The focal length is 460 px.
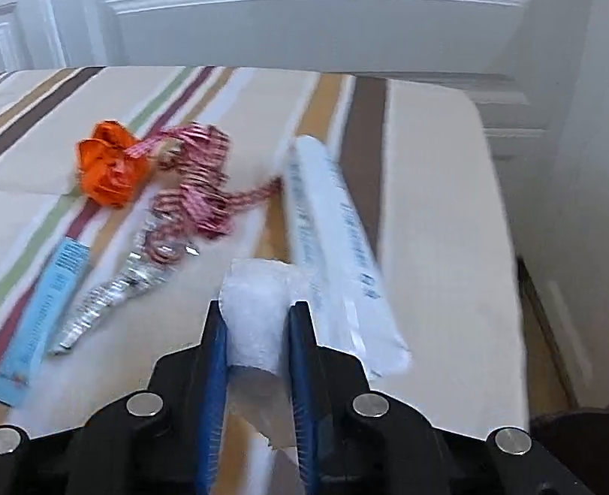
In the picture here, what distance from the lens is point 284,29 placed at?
22.68 inches

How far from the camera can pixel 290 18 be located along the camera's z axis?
1.858ft

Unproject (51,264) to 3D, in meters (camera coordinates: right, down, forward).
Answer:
(-0.120, 0.010, 0.198)

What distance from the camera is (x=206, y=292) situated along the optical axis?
0.210 m

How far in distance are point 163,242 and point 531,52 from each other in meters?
0.649

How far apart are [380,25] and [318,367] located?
1.946 feet

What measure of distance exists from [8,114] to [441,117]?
38.3cm

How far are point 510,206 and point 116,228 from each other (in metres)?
0.772

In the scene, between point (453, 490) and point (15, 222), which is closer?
point (453, 490)

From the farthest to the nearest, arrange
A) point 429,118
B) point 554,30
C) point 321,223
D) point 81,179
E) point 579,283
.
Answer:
point 579,283
point 554,30
point 429,118
point 81,179
point 321,223

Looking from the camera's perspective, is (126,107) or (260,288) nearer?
(260,288)

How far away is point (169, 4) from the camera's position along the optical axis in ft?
1.776

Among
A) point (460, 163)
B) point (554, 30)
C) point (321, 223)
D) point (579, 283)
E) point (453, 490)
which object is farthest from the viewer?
point (579, 283)

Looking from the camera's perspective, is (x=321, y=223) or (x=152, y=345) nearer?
(x=152, y=345)

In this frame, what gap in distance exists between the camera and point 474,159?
0.945 ft

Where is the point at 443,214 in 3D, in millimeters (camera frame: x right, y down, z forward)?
(77, -17, 247)

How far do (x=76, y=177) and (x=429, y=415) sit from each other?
0.253 meters

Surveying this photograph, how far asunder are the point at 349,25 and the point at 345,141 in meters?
0.358

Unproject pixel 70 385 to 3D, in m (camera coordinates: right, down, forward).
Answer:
(-0.095, 0.060, 0.169)

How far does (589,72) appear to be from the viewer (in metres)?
0.599

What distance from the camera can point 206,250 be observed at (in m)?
0.228

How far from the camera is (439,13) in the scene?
56.6 cm

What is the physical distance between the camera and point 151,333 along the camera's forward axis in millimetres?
192
